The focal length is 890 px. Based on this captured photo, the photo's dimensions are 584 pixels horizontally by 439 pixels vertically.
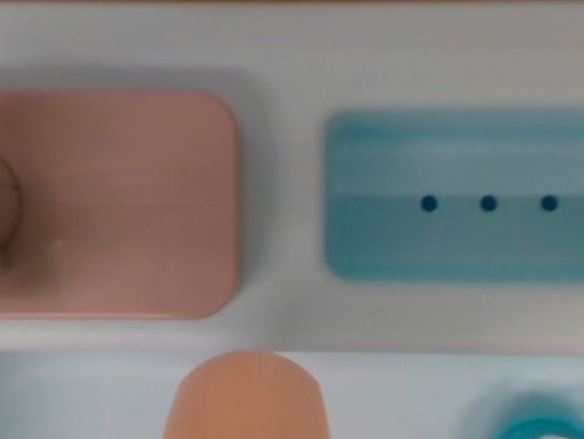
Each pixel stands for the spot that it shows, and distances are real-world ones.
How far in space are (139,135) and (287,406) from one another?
0.072 m

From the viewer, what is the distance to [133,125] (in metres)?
0.192

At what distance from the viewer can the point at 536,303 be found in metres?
0.209

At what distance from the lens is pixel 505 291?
0.684ft

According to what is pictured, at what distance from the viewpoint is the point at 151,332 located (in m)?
0.202

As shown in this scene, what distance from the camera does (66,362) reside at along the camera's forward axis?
0.264 m

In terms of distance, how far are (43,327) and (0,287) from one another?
1.5 cm

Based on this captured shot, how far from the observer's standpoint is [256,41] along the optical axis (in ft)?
0.686

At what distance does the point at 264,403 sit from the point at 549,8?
120mm

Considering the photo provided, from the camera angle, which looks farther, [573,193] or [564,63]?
[573,193]

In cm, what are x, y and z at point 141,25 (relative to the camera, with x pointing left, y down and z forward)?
(3.6, -4.6, 20.9)

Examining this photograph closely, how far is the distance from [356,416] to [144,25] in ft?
0.423

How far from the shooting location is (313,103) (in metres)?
0.208

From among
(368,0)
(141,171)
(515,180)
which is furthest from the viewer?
(368,0)

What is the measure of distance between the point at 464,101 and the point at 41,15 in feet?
0.333

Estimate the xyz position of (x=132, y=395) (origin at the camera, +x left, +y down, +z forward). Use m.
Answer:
(0.047, 0.053, 0.265)

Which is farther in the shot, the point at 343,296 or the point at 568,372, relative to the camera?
the point at 568,372

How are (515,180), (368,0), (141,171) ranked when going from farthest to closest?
(368,0) → (515,180) → (141,171)

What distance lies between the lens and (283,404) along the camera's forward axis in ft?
0.490

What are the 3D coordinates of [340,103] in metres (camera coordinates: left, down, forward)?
(-0.011, -0.027, 0.209)

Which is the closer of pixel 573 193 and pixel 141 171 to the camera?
pixel 141 171

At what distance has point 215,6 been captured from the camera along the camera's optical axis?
211 millimetres

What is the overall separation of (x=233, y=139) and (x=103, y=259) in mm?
38
